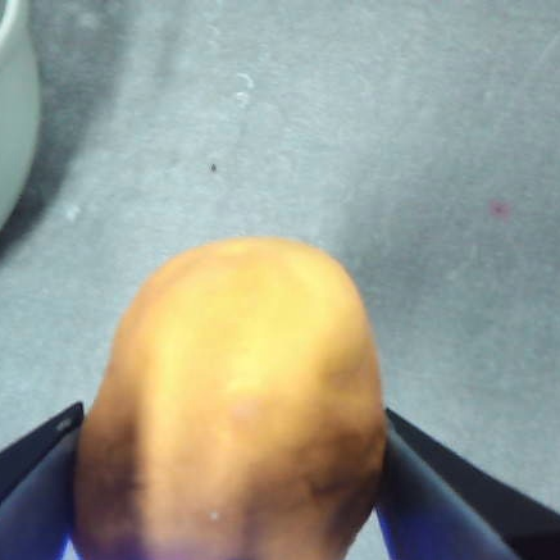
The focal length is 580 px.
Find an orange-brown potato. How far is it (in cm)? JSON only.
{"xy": [232, 410], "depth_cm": 9.2}
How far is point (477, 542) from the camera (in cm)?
8.3
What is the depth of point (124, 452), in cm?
9.8
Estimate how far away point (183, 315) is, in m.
0.101
